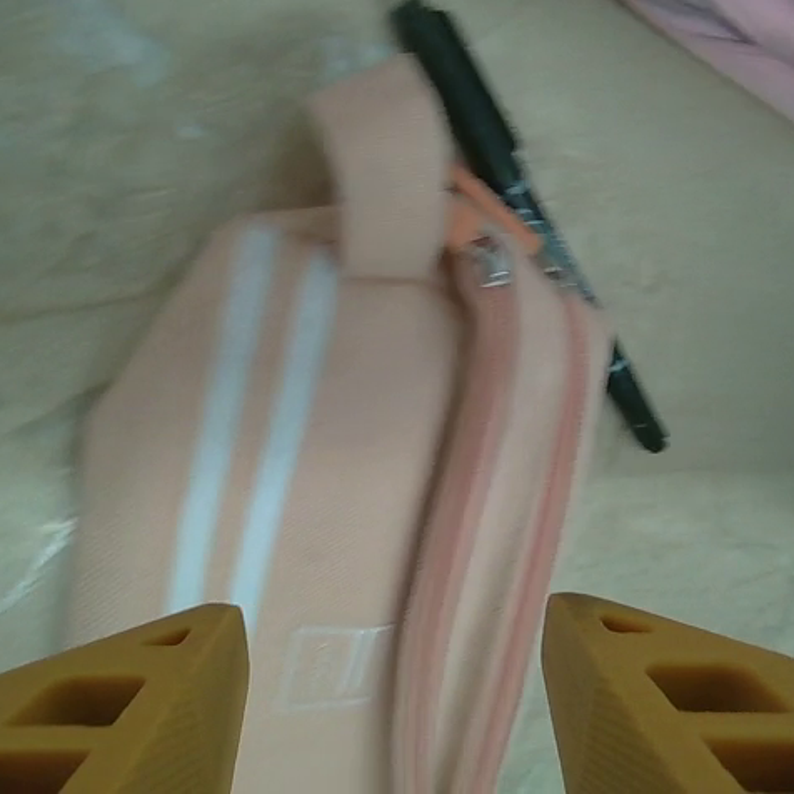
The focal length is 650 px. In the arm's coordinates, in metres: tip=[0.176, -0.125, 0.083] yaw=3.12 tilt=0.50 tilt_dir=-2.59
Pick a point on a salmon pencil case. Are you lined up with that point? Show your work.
Salmon pencil case: pixel (341, 494)
Going straight down, the gripper lands at: (268, 480)
Error right in the image ≈ 0.018 m
Error up in the image ≈ -0.005 m
Image right, in the arm's axes = (cos(yaw), sin(yaw)) = (cos(3.12), sin(3.12)) = (-1.000, 0.022)
Image up, in the arm's axes = (-sin(yaw), cos(yaw)) = (-0.022, -1.000)
Move = error right × image right + error up × image up = 0.018 × (-1.000, 0.022) + (-0.005) × (-0.022, -1.000) = (-0.018, 0.005) m
Target = tip + move = (0.176, -0.125) + (-0.018, 0.005) = (0.158, -0.120) m
Distance to move = √((-0.018)² + 0.005²) = 0.019 m
Lined up (within 0.02 m)? 0.019 < 0.02, so yes
